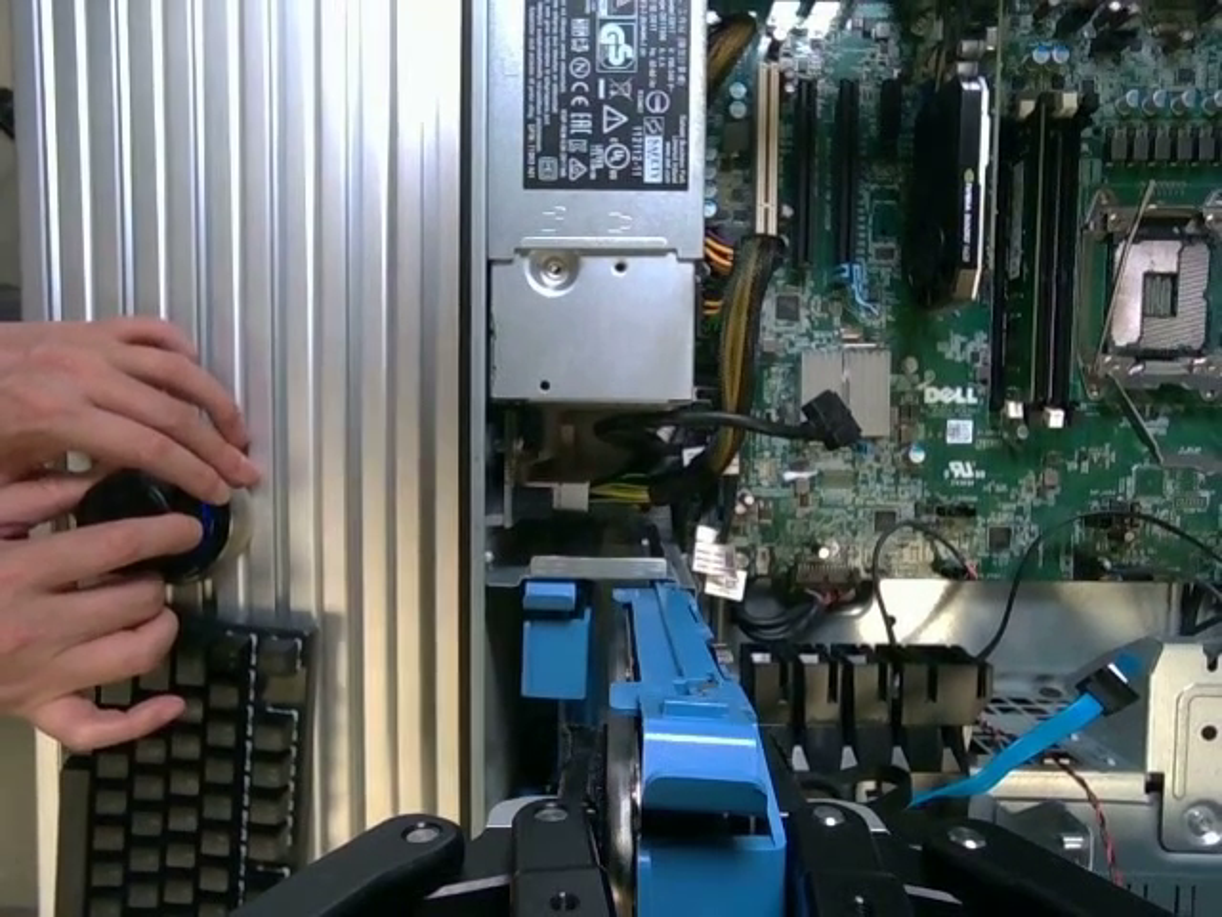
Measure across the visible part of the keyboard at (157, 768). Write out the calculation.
Real span ≈ 12.1 cm
Edge pixels: (66, 765), (306, 773)
Apparent span = √((306 - 66)² + (773 - 765)²) = 240 px
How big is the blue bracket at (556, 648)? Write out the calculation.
Real span ≈ 4.0 cm
Edge pixels: (555, 698), (558, 581)
Apparent span = √((558 - 555)² + (698 - 581)²) = 117 px
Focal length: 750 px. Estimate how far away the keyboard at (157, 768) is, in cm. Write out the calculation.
Depth = focal length × real span / apparent span = 750 × 12.1 / 240 = 37.8 cm
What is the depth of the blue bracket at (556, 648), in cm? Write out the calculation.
Depth = focal length × real span / apparent span = 750 × 4.0 / 117 = 25.6 cm
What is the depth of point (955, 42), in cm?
31.5
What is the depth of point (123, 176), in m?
0.400
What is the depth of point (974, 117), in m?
0.301
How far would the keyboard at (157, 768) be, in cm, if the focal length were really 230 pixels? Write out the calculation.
Depth = focal length × real span / apparent span = 230 × 12.1 / 240 = 11.6 cm
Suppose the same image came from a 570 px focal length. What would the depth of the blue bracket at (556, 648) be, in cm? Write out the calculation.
Depth = focal length × real span / apparent span = 570 × 4.0 / 117 = 19.5 cm
